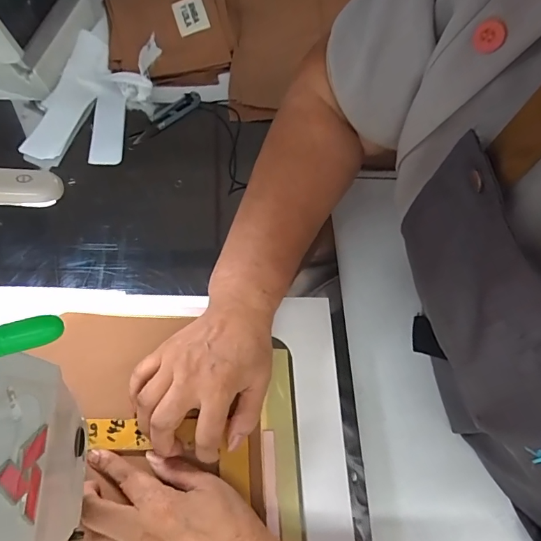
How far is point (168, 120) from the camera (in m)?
0.496
